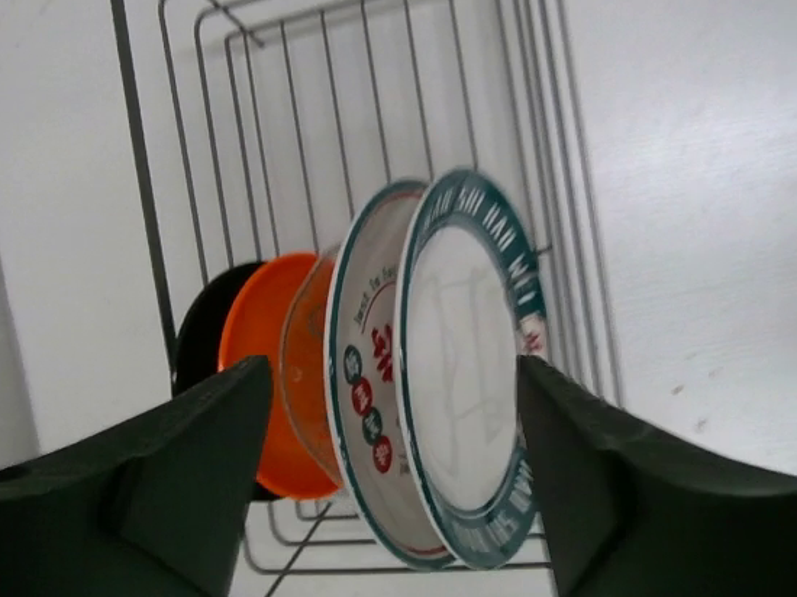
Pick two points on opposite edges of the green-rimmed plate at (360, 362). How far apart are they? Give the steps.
Real span ≈ 14.9 cm
Opposite edges: (370, 202), (393, 553)
Span in pixels = √((393 − 370)² + (553 − 202)²) = 352 px
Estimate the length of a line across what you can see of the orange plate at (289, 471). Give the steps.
Real span ≈ 13.0 cm
Opposite edges: (263, 265), (284, 496)
Span in pixels = √((284 − 263)² + (496 − 265)²) = 232 px
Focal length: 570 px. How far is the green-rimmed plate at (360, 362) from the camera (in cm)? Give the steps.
Distance = focal length × real span / span in pixels = 570 × 14.9 / 352 = 24.1 cm
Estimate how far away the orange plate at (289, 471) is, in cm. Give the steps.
Distance = focal length × real span / span in pixels = 570 × 13.0 / 232 = 31.9 cm
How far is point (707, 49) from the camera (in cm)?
35.6
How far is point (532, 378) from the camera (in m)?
0.131
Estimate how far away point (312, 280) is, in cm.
31.5
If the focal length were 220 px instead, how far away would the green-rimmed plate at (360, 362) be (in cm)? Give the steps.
Distance = focal length × real span / span in pixels = 220 × 14.9 / 352 = 9.3 cm
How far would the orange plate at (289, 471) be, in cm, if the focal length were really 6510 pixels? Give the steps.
Distance = focal length × real span / span in pixels = 6510 × 13.0 / 232 = 364.8 cm
